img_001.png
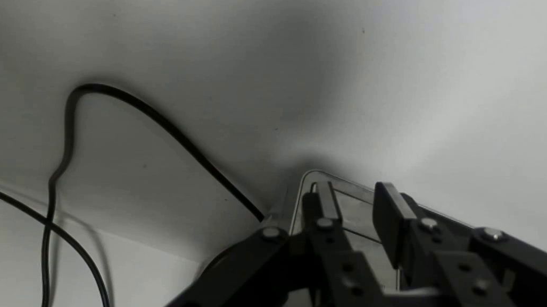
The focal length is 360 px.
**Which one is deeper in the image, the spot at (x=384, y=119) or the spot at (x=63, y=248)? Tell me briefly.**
The spot at (x=63, y=248).

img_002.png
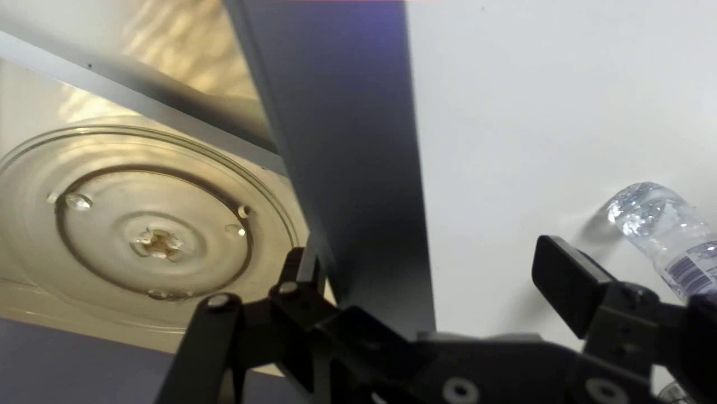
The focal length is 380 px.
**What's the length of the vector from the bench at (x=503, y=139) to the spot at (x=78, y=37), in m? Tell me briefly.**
roughly 0.371 m

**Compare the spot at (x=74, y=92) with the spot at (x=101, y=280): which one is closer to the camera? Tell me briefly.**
I'd say the spot at (x=74, y=92).

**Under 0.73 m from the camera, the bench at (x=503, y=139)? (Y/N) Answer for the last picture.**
Y

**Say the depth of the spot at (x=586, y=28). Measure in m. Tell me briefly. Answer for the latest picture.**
About 0.312 m from the camera.

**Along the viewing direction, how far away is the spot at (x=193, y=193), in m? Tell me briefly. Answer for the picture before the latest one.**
I'd estimate 0.352 m.

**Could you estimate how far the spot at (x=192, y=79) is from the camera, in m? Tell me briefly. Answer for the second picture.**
Roughly 0.316 m from the viewpoint.

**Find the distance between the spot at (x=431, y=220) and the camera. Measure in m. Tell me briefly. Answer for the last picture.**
About 0.437 m.

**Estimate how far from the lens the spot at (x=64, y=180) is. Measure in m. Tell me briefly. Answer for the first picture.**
Roughly 0.391 m.

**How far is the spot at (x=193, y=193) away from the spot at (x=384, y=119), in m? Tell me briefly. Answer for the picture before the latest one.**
That's roughly 0.202 m.

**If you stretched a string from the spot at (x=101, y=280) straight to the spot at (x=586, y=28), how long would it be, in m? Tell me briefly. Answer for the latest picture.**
Roughly 0.512 m in a straight line.

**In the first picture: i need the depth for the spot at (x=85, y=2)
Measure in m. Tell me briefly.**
Roughly 0.212 m from the viewpoint.

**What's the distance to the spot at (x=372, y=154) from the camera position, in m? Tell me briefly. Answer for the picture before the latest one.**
Approximately 0.254 m.

